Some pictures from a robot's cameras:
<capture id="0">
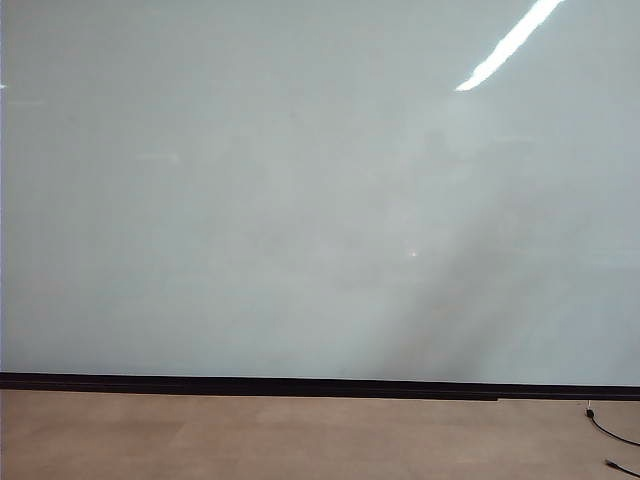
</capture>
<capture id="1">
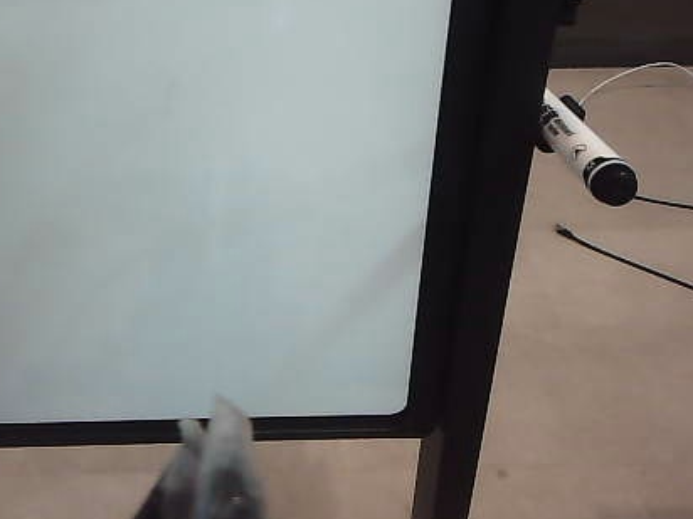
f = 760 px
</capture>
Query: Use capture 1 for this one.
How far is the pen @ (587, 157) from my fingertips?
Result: About 21 centimetres.
